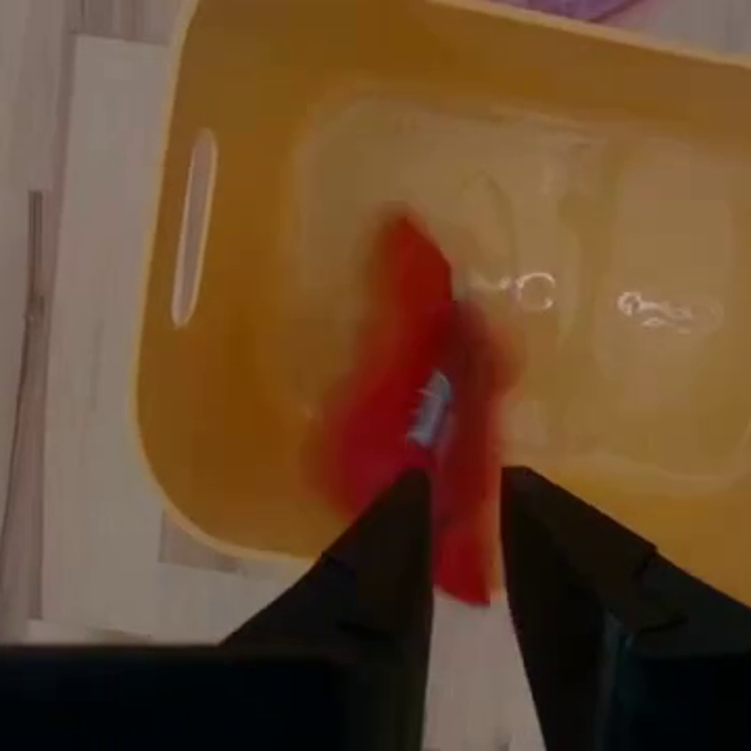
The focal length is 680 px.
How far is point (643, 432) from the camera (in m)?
0.229
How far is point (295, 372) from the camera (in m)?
0.224
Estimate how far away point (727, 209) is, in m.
0.218
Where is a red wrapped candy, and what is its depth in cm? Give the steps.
Pixel: (409, 397)
Edges: (334, 402), (498, 412)
Span in the image = sqrt((498 - 334)^2 + (412 - 402)^2) = 164 px
Actual span ≈ 5.5 cm
Distance = focal length * actual span / span in the image = 680 * 5.5 / 164 = 22.8 cm
